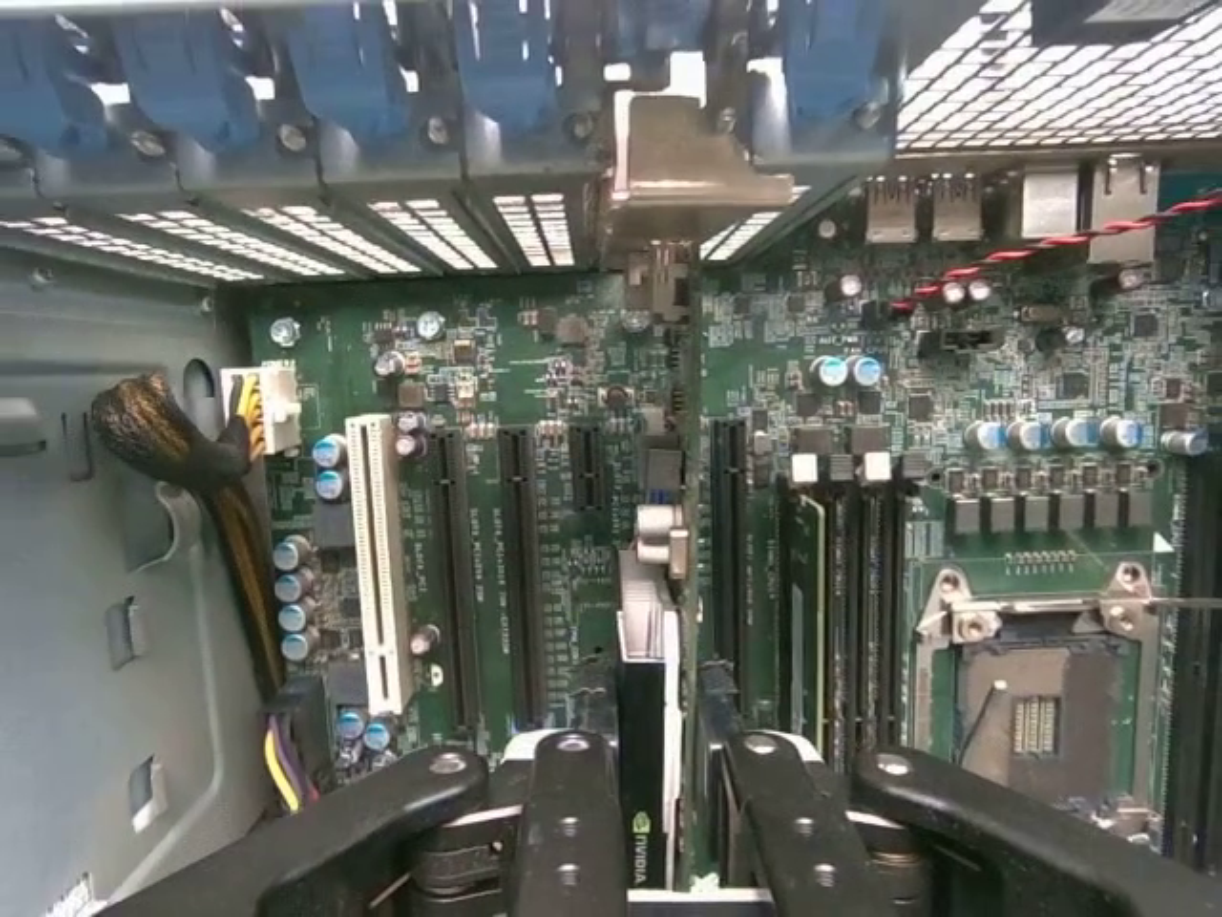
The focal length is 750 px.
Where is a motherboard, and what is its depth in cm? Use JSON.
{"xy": [936, 478], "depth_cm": 22.4}
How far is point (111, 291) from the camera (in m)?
0.164
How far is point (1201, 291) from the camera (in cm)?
21.8
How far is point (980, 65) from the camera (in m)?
0.126
